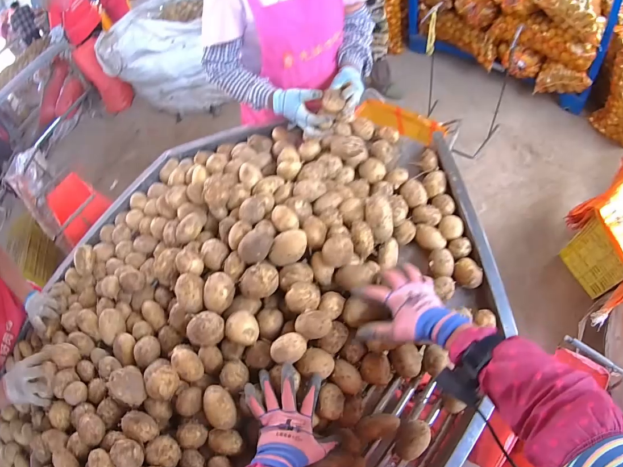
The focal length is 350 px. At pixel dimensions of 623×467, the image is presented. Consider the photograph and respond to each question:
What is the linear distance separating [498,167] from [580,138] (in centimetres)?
68.4

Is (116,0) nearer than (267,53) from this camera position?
No

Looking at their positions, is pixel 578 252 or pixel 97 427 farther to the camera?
pixel 578 252

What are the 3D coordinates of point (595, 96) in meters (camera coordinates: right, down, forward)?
(1.849, -0.894, 1.595)

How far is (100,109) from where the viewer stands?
2773 mm

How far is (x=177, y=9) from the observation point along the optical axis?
1980 millimetres

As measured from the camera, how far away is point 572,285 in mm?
1238

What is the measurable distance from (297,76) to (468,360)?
2.438ft

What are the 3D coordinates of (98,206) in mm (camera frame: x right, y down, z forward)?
(-789, -86, 1112)

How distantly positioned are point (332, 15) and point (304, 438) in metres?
0.868

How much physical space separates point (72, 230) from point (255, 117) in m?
0.850

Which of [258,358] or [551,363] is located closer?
[551,363]

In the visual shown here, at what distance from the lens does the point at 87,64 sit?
2038 mm

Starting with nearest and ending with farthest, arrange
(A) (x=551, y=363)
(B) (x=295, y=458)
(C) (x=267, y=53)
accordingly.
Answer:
1. (A) (x=551, y=363)
2. (B) (x=295, y=458)
3. (C) (x=267, y=53)

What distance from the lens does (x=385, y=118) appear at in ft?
3.470

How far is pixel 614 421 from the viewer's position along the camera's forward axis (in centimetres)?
20.0

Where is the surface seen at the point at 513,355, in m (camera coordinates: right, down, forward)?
(0.238, 0.152, 0.352)

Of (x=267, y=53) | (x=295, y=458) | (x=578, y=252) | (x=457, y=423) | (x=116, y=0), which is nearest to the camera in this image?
(x=295, y=458)

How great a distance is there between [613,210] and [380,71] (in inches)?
59.77

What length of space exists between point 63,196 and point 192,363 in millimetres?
1076

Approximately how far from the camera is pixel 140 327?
2.069 ft

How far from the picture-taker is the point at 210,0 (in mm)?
638

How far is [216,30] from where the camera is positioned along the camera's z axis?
0.691 metres
